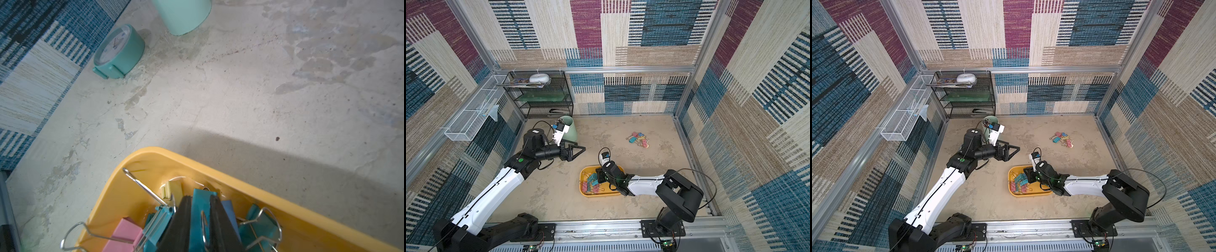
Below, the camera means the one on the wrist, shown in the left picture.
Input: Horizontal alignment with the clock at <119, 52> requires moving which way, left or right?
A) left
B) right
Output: A
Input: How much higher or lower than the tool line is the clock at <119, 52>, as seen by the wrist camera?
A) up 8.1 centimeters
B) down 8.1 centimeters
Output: A
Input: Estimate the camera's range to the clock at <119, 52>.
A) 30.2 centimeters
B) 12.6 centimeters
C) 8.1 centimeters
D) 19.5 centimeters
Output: A
